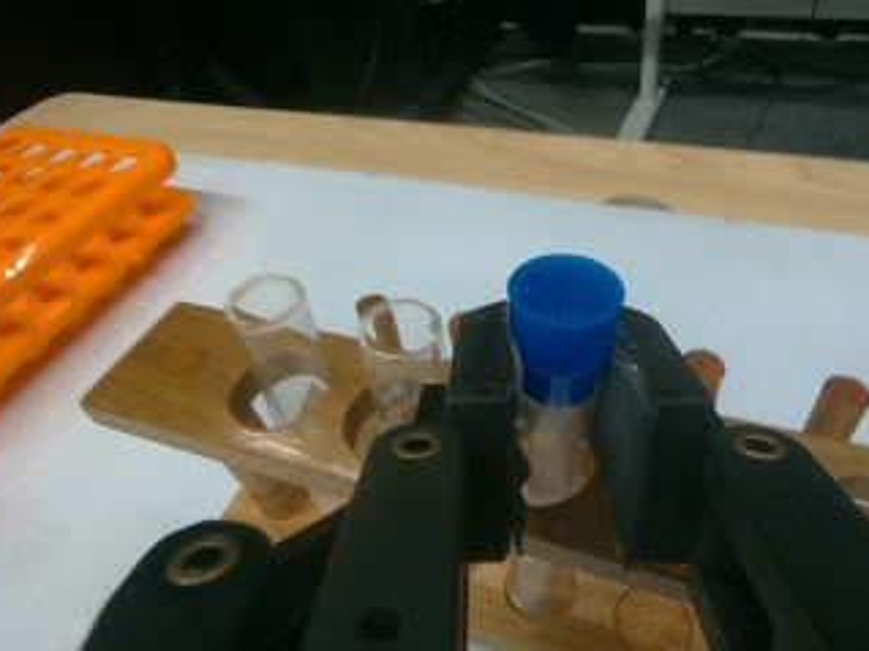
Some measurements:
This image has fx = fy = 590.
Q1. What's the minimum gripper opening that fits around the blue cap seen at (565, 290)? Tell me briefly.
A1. 1.3cm, roughly.

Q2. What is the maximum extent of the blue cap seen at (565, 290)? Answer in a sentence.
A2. I'd say 2.1cm.

